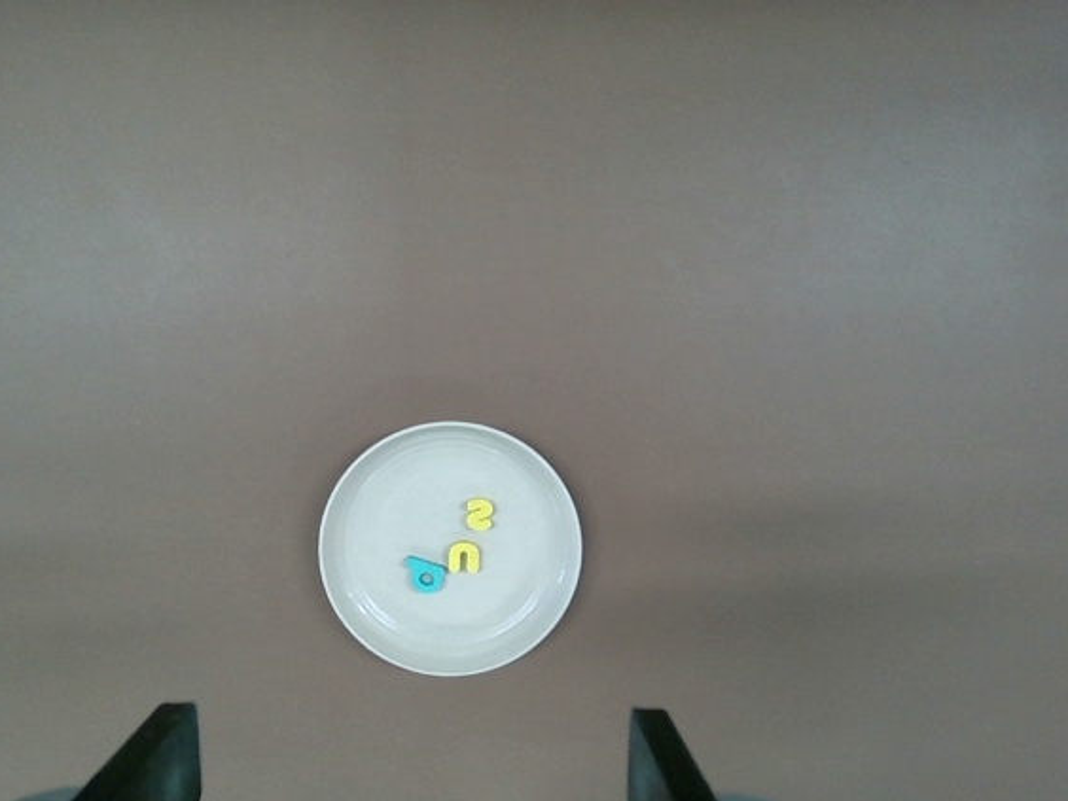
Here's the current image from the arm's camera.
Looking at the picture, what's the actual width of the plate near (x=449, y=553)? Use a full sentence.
Side to side, the width of the plate near (x=449, y=553) is about 19.8 cm.
